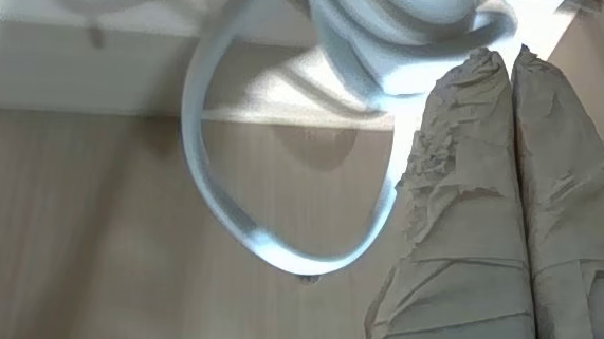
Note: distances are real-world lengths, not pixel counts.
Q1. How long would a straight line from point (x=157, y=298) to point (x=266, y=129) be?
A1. 2.5 inches

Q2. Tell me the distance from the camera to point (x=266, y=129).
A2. 9.3 inches

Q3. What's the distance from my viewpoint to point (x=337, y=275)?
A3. 8.3 inches

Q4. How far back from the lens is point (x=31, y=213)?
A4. 8.4 inches

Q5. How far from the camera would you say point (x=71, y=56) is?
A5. 8.4 inches

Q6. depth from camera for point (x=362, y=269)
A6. 8.5 inches

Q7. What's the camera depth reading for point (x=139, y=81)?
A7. 8.8 inches

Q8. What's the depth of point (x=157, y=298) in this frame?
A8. 8.1 inches

